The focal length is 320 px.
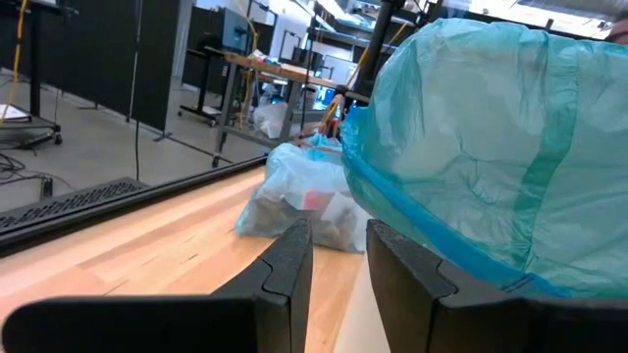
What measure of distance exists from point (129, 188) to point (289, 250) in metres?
1.01

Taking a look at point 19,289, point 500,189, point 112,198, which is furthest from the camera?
point 112,198

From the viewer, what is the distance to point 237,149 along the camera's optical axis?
3.40 meters

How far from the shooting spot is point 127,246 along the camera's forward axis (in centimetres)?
37.9

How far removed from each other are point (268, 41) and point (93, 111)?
7.394 ft

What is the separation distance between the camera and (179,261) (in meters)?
0.38

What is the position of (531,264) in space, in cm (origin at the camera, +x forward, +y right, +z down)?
(17.6, 12.0, 4.7)

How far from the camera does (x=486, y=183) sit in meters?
0.19

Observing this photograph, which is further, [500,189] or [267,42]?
[267,42]

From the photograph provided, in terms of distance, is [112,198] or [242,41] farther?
[242,41]

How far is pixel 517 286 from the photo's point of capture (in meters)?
0.18

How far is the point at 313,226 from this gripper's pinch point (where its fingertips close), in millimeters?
387

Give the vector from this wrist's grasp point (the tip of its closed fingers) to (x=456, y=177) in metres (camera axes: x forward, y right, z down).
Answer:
(0.084, 0.075, -0.021)

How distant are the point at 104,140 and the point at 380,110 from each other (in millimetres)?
3326

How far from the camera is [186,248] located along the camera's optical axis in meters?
0.41

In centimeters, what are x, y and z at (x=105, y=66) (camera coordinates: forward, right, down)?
(343.8, -231.0, -124.9)

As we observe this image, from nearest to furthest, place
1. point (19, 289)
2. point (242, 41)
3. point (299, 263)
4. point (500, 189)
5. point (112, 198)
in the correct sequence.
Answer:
point (299, 263) < point (500, 189) < point (19, 289) < point (112, 198) < point (242, 41)

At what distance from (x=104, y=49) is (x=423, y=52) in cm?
418.3

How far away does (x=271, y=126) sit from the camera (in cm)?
302.5

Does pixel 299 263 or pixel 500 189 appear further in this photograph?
pixel 500 189

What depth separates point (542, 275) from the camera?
0.571 ft

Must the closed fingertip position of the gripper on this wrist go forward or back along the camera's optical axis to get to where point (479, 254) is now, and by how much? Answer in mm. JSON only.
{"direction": "forward", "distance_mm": 76}

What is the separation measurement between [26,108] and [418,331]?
365.2 centimetres

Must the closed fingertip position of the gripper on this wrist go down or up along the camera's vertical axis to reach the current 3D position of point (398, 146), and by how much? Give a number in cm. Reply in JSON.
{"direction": "up", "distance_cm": 4.2}

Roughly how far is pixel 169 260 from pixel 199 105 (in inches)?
169.27

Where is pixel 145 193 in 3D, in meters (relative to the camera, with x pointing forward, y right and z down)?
(0.486, -0.263, 0.020)

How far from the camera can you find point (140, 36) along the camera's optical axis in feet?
10.71
